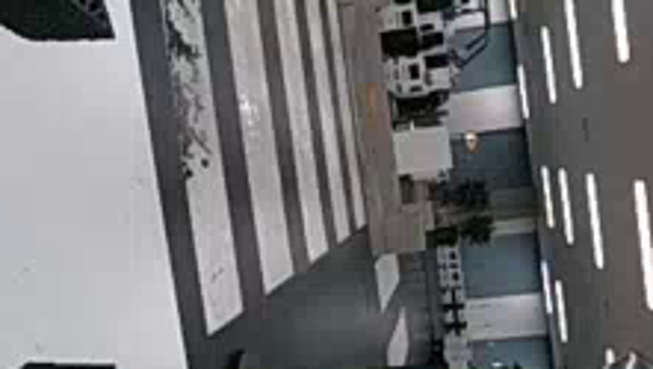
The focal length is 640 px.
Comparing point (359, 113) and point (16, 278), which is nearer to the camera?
point (16, 278)

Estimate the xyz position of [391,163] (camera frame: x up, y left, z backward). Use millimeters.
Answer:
(245, -778, -7673)

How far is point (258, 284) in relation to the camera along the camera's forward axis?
3.133 meters

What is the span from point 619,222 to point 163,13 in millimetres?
6070

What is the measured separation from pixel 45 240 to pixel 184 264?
1.965 meters

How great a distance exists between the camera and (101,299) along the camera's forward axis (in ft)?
1.728

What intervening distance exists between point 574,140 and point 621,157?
2.538 m

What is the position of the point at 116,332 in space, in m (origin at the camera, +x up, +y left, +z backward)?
(-0.125, 0.177, -0.543)

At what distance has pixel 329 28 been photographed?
5832mm

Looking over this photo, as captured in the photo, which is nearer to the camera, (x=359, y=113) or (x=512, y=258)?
(x=359, y=113)

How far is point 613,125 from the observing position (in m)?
6.865

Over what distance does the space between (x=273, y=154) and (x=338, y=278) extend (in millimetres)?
1557

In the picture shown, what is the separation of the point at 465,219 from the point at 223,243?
12026 mm

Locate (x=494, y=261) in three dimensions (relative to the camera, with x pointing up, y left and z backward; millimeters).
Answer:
(-1716, -3754, -14194)

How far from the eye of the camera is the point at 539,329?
1375.4 centimetres

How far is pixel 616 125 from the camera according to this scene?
6767mm

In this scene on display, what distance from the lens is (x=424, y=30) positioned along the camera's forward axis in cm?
968.0

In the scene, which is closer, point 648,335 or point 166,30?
point 166,30

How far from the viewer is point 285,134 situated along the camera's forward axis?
396.2cm

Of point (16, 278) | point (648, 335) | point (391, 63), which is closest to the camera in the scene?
point (16, 278)

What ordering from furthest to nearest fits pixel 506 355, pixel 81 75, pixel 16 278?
pixel 506 355 → pixel 81 75 → pixel 16 278

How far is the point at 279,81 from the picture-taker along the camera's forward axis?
156.34 inches

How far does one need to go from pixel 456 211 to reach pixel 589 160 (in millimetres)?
6173
